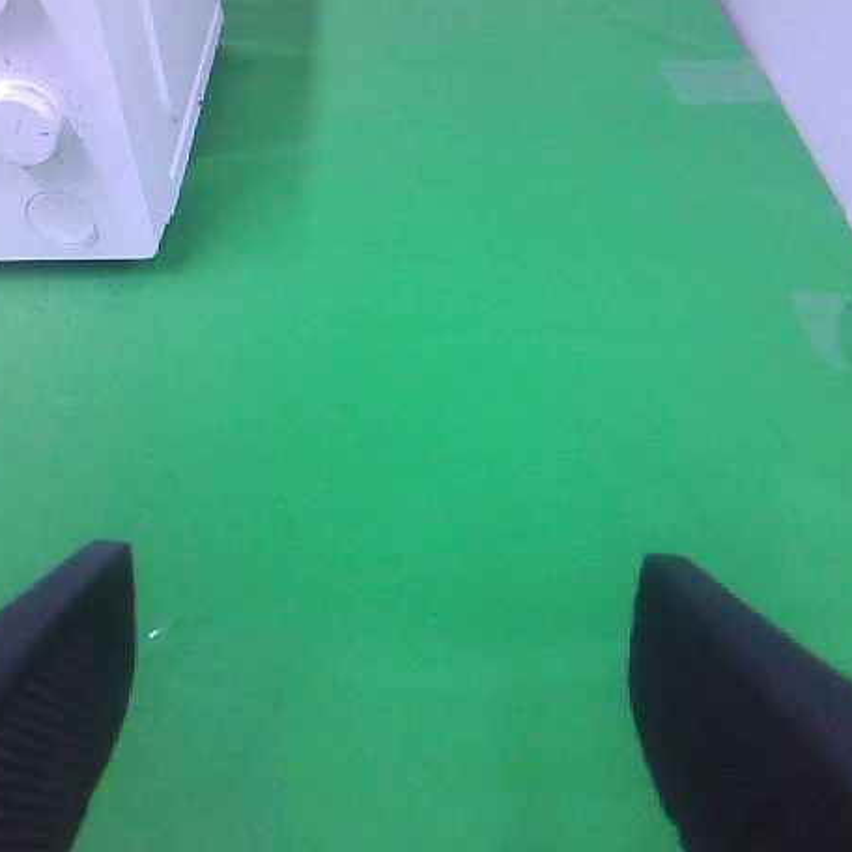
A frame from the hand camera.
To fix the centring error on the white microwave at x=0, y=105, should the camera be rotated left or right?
left
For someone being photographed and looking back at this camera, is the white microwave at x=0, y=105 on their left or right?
right
